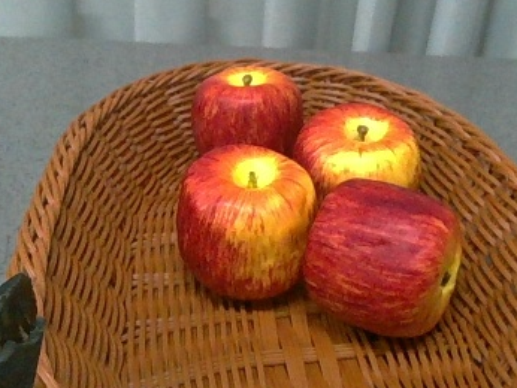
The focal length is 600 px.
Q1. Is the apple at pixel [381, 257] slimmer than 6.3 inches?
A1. Yep.

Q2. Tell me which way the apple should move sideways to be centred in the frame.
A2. Left.

